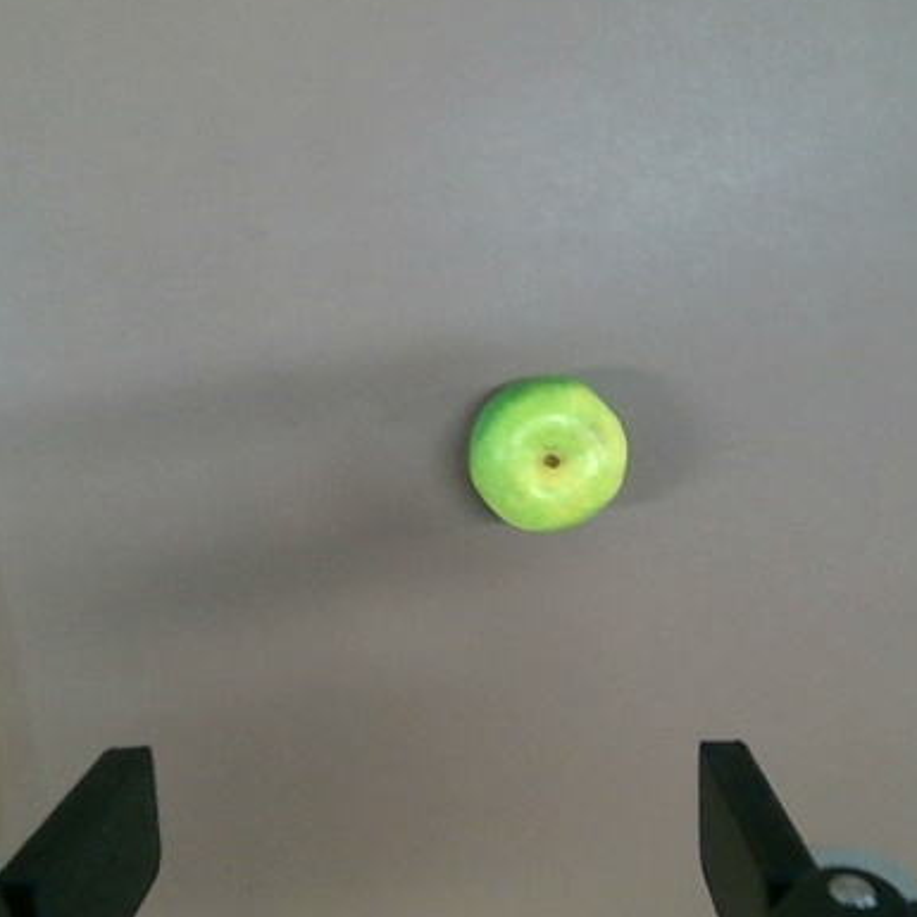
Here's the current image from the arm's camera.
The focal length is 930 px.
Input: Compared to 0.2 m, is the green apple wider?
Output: no
